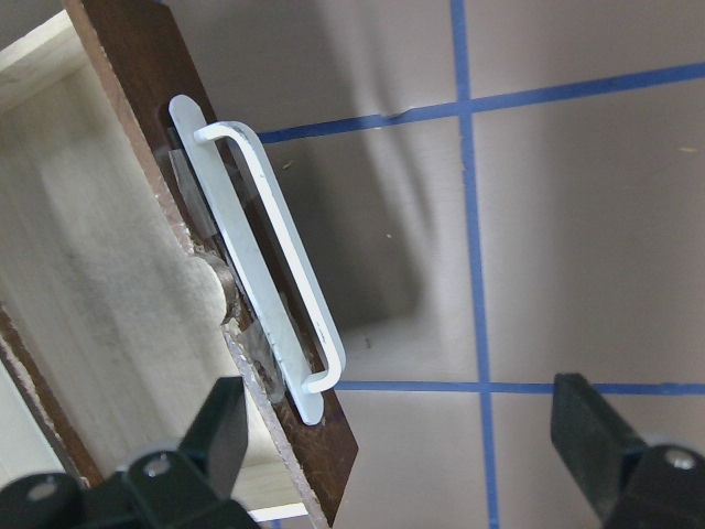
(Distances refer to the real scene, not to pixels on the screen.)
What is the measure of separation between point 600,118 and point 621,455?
307mm

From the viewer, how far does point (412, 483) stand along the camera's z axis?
51.1 cm

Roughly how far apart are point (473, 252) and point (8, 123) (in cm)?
33.7

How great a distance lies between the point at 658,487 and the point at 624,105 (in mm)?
320

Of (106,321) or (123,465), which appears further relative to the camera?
(106,321)

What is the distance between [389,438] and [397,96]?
31.5 centimetres

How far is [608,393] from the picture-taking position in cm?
42.3

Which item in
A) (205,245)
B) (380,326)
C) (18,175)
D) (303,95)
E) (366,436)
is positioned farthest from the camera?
(366,436)

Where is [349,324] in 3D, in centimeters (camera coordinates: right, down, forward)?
(-1.1, 5.6, 46.7)

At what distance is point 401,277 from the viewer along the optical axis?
1.438 feet

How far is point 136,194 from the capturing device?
1.088ft

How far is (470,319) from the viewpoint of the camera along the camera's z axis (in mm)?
434

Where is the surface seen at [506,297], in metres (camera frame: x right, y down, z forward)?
(0.118, 0.028, 0.419)

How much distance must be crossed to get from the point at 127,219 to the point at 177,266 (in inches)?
1.75

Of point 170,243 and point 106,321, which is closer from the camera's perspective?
point 170,243

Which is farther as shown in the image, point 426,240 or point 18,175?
point 426,240

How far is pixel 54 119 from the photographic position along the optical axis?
32.3cm

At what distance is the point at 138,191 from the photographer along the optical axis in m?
0.330

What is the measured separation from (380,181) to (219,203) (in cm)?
16.2

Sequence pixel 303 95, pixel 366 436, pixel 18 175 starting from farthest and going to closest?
1. pixel 366 436
2. pixel 303 95
3. pixel 18 175

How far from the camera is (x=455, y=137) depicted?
38.7 centimetres

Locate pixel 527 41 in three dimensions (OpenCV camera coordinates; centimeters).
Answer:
(11.3, -15.1, 35.2)

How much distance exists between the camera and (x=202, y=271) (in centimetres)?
34.1
